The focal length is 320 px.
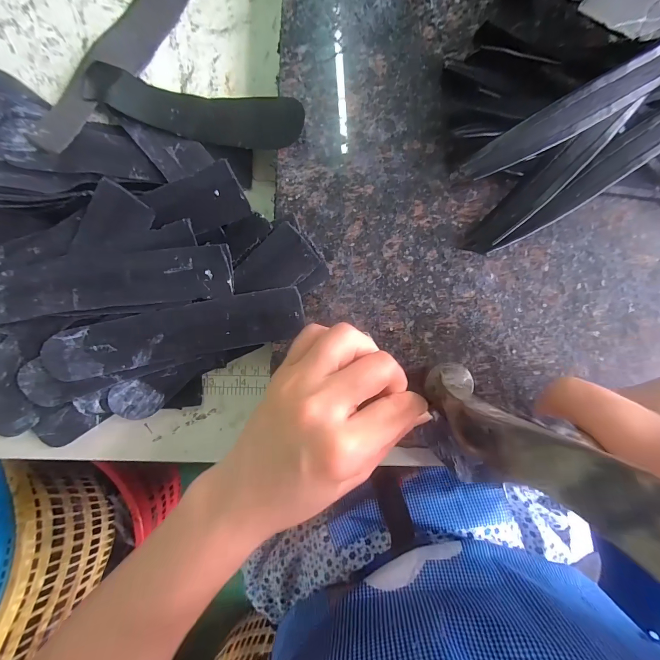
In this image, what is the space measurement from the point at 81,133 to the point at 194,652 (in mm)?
1278

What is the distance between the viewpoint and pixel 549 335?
220 millimetres

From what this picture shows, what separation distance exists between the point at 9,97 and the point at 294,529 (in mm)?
451

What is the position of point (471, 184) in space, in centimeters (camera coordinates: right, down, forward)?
(9.7, -9.9, 22.1)

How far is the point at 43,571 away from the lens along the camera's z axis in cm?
60.7

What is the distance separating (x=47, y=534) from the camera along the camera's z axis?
0.624 m

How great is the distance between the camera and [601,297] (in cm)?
21.8

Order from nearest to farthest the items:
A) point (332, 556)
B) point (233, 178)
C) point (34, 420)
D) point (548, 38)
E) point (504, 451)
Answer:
point (504, 451) < point (233, 178) < point (548, 38) < point (34, 420) < point (332, 556)

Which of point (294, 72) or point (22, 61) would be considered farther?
point (22, 61)

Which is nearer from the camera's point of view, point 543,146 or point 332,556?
point 543,146

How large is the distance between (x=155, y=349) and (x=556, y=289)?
0.280 m

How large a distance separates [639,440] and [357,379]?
116 millimetres

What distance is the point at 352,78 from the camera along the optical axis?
222 millimetres

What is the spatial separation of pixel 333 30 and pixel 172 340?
0.242 meters

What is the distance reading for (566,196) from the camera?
0.672 feet

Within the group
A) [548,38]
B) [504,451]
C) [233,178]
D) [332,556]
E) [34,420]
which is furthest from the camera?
[332,556]

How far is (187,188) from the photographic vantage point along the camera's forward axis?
20.0 centimetres

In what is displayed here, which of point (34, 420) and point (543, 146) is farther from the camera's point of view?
point (34, 420)

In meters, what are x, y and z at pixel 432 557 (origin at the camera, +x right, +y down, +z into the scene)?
(0.084, 0.187, 0.265)

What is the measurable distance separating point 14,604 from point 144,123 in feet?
2.549

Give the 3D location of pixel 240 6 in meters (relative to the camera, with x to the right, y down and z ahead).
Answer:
(-0.069, -0.249, 0.249)

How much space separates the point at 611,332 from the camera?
21.8 cm

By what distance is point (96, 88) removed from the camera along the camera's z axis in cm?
24.1
